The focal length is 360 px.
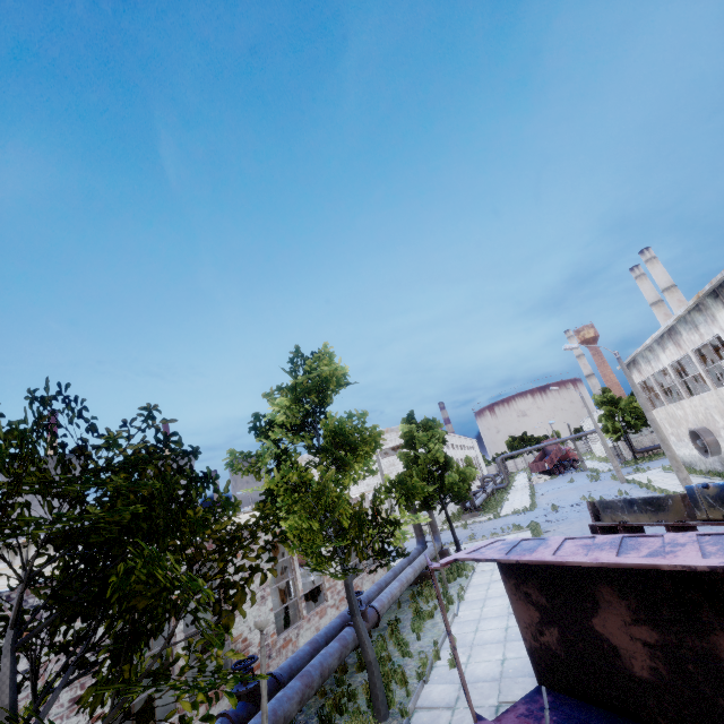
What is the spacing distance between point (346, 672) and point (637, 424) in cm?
4911

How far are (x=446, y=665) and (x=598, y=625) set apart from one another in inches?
213

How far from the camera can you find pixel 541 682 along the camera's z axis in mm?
8016

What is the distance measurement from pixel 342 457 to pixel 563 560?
17.9ft

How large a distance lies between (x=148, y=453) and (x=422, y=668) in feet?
34.2

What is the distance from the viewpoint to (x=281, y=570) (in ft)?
60.2

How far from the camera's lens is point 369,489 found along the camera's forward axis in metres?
42.6

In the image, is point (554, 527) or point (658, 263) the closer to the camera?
point (554, 527)

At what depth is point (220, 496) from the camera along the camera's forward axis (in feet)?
17.2

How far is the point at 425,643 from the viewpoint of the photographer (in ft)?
39.4

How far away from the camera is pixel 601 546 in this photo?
239 inches

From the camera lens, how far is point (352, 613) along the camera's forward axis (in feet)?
31.0

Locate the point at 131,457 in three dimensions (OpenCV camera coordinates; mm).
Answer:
(-2862, 1188, 4500)

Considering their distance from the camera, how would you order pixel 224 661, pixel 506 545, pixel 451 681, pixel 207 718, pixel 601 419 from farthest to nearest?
pixel 601 419 → pixel 224 661 → pixel 451 681 → pixel 506 545 → pixel 207 718

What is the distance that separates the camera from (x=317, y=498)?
9055 millimetres

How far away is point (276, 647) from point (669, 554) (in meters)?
12.7

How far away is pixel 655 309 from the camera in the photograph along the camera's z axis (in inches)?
2739

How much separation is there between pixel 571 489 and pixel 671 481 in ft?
39.2

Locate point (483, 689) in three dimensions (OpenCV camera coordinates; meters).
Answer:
(2.92, 7.87, 8.70)

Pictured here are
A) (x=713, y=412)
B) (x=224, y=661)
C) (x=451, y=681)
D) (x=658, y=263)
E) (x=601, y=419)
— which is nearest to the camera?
(x=451, y=681)

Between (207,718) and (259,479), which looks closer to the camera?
(207,718)

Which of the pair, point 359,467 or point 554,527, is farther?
point 554,527

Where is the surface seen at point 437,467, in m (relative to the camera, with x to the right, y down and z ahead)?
(4.88, 6.86, 23.48)
